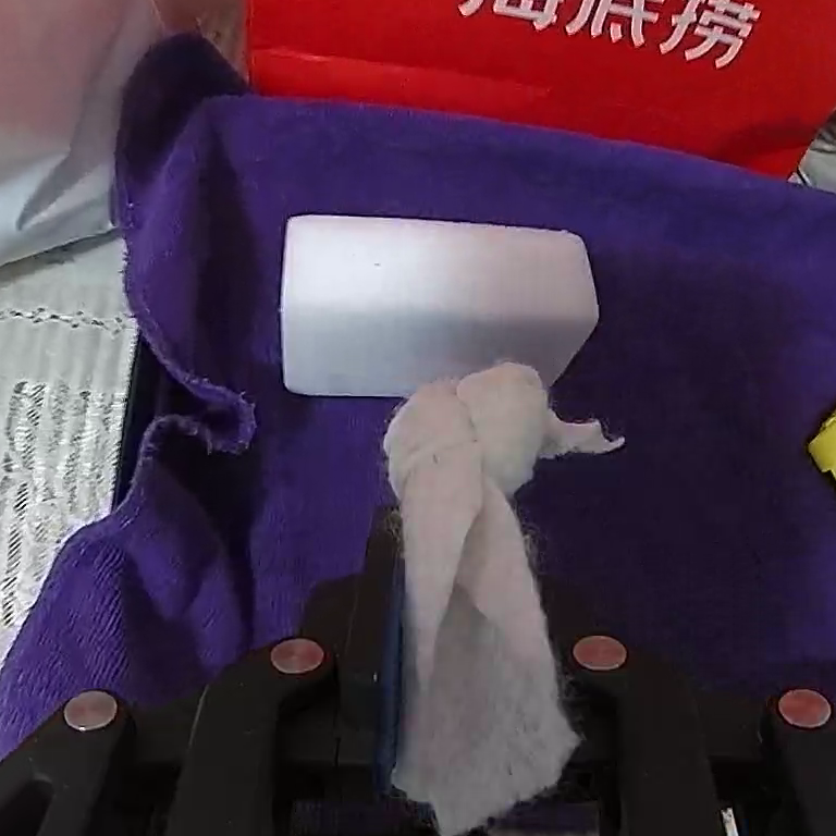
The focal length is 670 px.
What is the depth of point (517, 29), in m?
0.190
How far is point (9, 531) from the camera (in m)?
0.161
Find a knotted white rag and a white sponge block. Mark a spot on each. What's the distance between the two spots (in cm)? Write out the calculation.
Knotted white rag: at (486, 741), depth ≈ 7.2 cm
White sponge block: at (389, 304), depth ≈ 16.1 cm
Difference across the image ≈ 6.2 cm
Depth difference = 16.1 − 7.2 = 8.9 cm
Distance = √(difference across the image² + depth difference²) = √(6.2² + 8.9²) = 10.8 cm
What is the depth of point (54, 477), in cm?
17.2
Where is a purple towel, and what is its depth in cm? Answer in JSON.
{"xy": [746, 294], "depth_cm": 24.9}
